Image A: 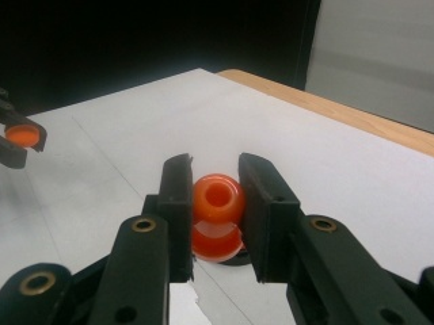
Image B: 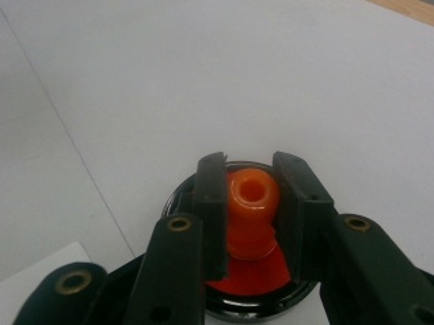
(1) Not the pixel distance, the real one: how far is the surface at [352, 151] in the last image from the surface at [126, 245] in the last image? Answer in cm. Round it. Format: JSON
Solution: {"answer_cm": 13}
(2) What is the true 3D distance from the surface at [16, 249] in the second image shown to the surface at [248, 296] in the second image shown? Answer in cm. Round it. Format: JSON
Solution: {"answer_cm": 10}
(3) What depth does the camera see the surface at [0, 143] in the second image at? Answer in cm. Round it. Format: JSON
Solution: {"answer_cm": 17}
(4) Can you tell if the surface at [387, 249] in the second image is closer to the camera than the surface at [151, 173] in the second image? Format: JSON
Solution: {"answer": true}
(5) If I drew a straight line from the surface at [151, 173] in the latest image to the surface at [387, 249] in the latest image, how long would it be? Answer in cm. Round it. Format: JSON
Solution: {"answer_cm": 12}
